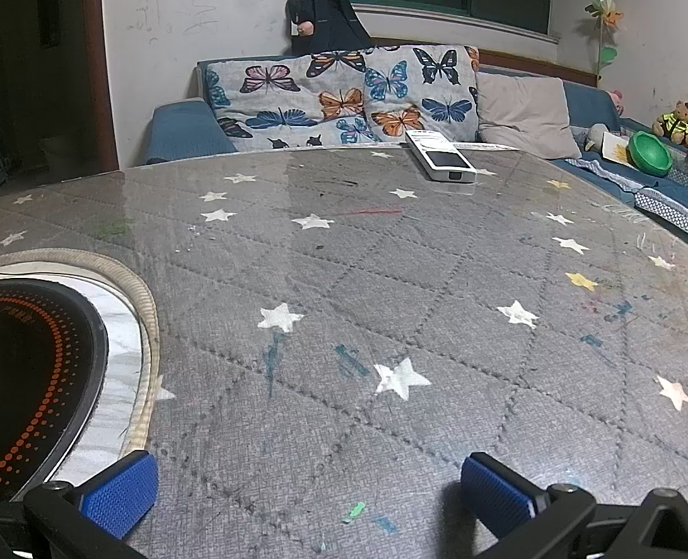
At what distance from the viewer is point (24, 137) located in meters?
3.027

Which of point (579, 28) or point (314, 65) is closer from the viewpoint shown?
point (314, 65)

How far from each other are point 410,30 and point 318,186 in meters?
2.524

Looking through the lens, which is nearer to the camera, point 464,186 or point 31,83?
point 464,186

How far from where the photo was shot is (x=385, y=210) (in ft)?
1.185

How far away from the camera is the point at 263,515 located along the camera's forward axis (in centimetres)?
13.4

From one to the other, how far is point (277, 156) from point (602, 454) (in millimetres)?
422

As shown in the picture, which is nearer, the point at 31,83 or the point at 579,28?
the point at 579,28

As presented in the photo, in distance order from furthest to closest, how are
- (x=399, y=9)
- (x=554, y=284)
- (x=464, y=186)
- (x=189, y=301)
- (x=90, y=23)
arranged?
(x=399, y=9) > (x=90, y=23) > (x=464, y=186) > (x=554, y=284) > (x=189, y=301)

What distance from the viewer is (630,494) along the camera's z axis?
14.2 cm

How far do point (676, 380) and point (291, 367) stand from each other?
201 millimetres

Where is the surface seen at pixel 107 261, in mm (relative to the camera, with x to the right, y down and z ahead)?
(-153, -16, 280)

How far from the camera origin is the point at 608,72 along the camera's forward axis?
8.342 feet

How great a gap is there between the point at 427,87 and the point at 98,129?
1.374 metres

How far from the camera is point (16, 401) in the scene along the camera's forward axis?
0.567 ft

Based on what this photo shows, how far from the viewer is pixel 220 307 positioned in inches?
9.30

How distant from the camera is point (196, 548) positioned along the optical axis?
0.121m

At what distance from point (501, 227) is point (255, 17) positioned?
183.2 centimetres

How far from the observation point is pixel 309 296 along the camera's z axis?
0.248 m

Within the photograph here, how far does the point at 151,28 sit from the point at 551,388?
1.989 m

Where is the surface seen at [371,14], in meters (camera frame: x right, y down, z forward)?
(0.176, -1.516, 2.370)

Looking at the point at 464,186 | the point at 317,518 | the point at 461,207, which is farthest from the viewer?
the point at 464,186

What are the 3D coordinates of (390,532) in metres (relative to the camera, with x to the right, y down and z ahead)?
(0.016, 0.078, 0.131)
